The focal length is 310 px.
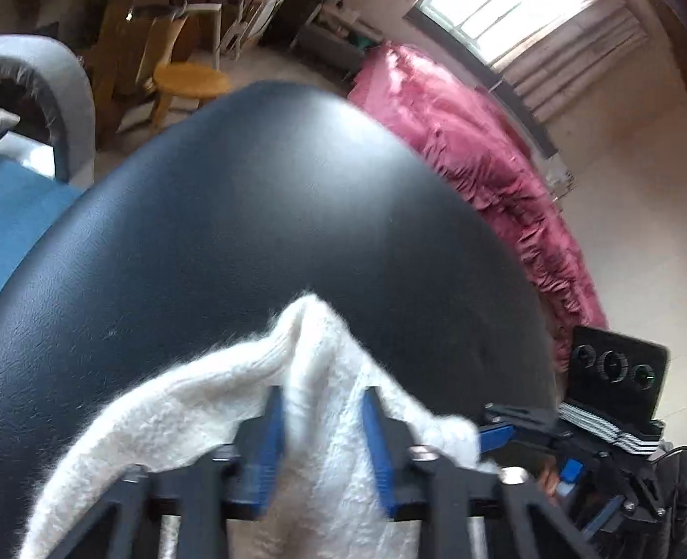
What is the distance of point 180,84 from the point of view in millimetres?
641

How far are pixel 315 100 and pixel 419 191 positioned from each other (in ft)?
0.51

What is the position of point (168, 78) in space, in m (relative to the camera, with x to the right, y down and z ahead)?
(-0.479, -0.595, 0.627)

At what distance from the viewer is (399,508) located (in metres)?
0.06

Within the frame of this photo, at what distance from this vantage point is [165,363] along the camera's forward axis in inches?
4.36

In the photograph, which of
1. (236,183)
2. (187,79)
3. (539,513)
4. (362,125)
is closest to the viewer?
(539,513)

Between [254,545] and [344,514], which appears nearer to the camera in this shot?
[254,545]

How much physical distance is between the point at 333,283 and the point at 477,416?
0.517 feet

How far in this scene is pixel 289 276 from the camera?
17.2 cm

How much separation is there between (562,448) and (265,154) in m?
0.32

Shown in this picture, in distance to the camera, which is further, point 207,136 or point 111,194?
point 207,136

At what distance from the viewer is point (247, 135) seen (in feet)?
0.70

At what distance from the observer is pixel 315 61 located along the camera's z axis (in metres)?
1.83

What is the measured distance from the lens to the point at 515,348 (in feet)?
0.98

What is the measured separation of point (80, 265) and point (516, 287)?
1.528 feet

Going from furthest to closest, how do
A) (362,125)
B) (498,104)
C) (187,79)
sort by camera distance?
(498,104), (187,79), (362,125)

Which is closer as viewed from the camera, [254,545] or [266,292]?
[254,545]

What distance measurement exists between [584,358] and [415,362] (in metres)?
0.13

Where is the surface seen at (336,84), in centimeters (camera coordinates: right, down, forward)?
(-2.8, -132.2, 176.4)

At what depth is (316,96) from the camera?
31.1 centimetres

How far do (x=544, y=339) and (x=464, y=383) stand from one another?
0.26 metres

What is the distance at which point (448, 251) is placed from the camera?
29.6 cm

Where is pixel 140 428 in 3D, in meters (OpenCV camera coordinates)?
(-0.070, 0.050, 0.079)
